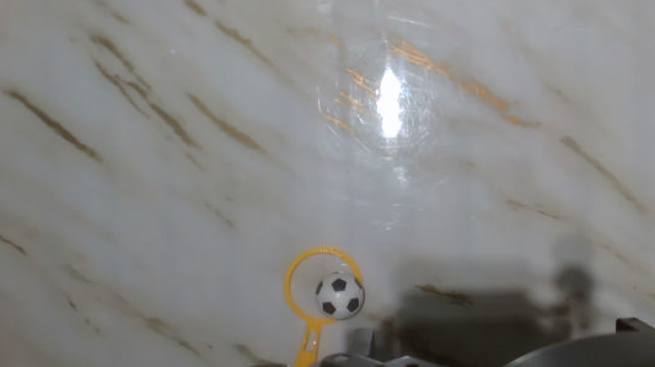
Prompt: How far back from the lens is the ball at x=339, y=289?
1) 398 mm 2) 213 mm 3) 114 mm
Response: 1

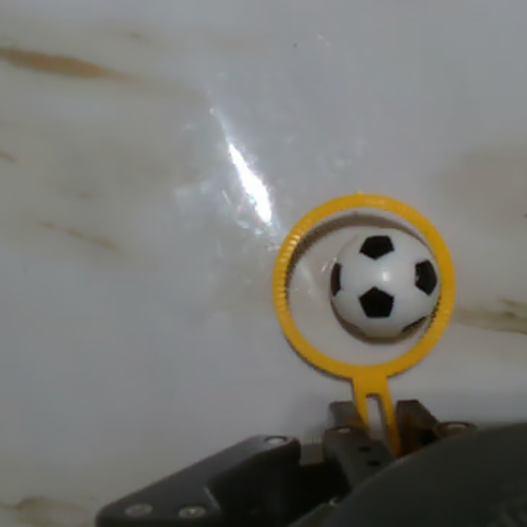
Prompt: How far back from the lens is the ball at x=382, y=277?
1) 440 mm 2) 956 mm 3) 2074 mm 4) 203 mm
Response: 4

